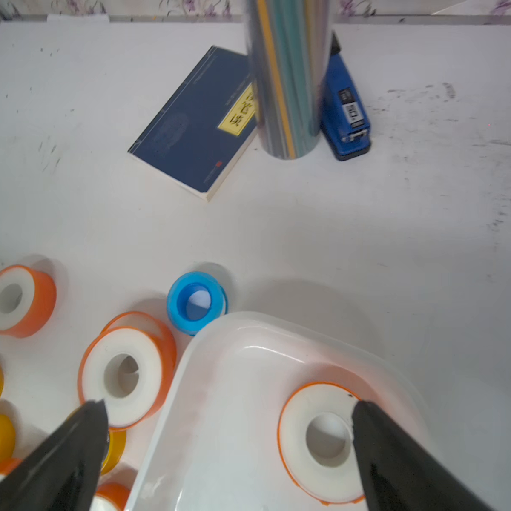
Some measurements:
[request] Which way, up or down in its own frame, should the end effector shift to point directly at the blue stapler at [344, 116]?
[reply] Up
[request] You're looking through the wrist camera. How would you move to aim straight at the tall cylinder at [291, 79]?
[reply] 5.3 cm to the right; 10.2 cm up
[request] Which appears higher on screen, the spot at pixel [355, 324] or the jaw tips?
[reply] The spot at pixel [355, 324]
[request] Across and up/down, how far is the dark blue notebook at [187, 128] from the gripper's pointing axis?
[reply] 4.6 cm to the left; 5.9 cm up
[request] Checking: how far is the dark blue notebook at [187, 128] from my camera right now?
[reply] About 34.9 cm
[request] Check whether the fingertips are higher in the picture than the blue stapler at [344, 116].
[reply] No
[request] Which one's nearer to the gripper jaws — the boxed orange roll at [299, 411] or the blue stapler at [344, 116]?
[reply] The boxed orange roll
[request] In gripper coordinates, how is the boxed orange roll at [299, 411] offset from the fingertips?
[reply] 5.5 cm to the right; 10.0 cm down; 7.6 cm forward
